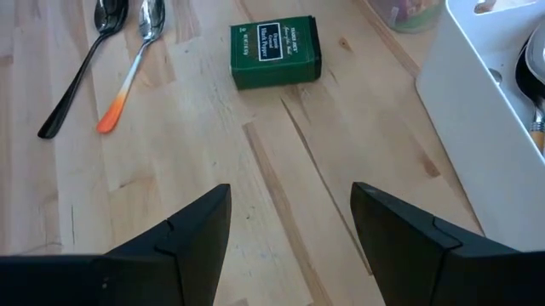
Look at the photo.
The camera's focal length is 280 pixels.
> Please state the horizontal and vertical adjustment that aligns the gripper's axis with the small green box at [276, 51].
The gripper should go 6 mm left and 53 mm up.
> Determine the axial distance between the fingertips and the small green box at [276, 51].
Something like 167 mm.
